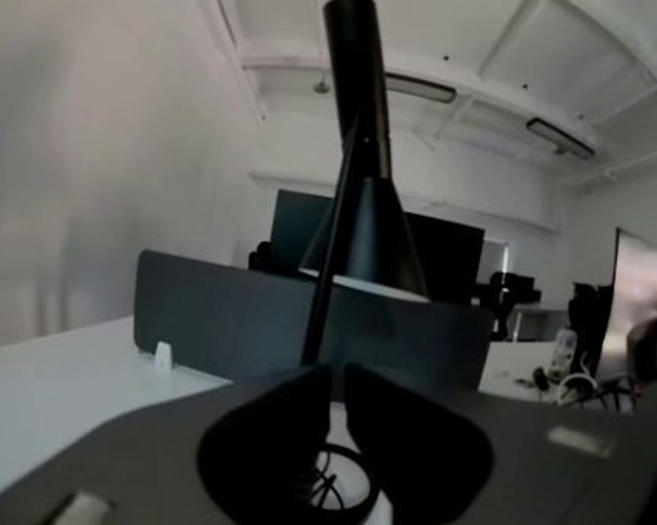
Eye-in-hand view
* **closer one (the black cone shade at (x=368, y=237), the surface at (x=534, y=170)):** the black cone shade at (x=368, y=237)
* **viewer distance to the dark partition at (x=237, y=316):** 1.4 feet
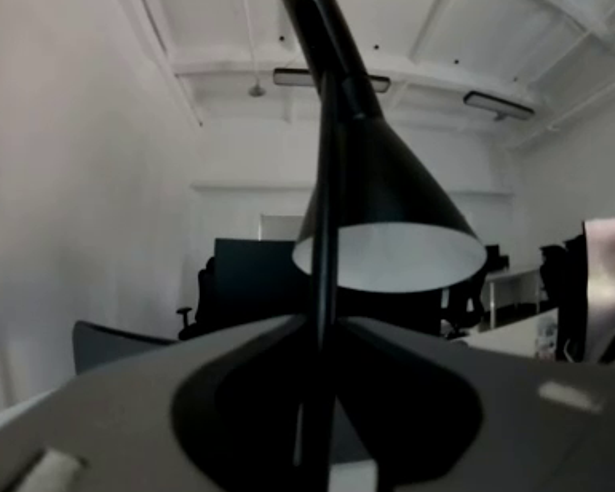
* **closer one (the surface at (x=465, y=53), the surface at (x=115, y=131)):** the surface at (x=115, y=131)
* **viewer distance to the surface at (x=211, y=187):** 10.2 feet
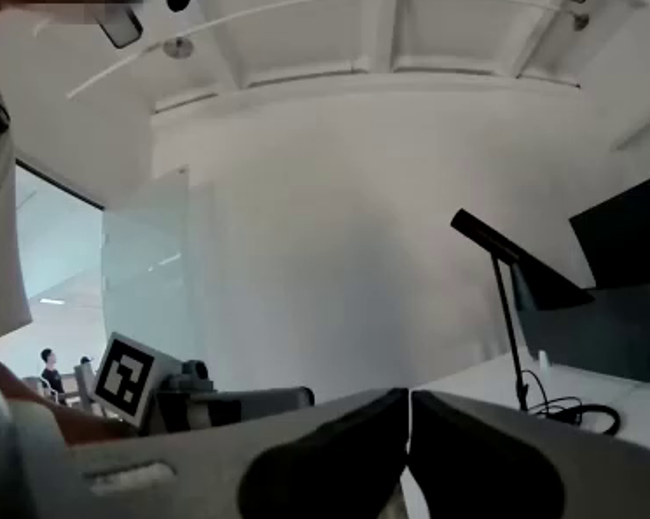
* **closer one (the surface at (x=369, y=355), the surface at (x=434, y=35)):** the surface at (x=369, y=355)
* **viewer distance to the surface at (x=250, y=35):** 6.6 feet
